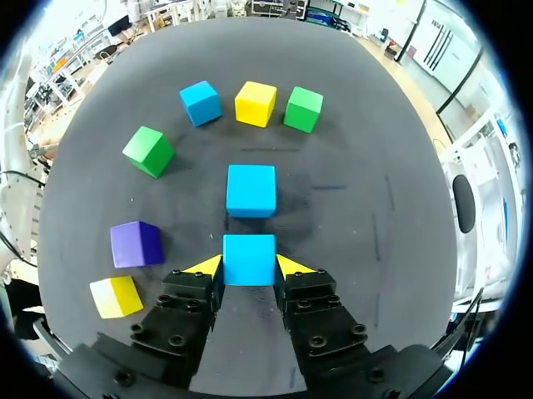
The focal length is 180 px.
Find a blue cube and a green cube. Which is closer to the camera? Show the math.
Blue cube: pixel (248, 253), depth ≈ 9.3 cm
Green cube: pixel (304, 109), depth ≈ 13.7 cm
Depths: 9.3 < 13.7
Answer: blue cube
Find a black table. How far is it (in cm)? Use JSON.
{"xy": [375, 209], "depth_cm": 13.8}
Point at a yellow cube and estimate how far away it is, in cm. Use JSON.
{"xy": [256, 103], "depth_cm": 13.5}
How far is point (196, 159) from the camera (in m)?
0.146
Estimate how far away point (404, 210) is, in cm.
13.9
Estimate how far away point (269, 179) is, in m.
0.111
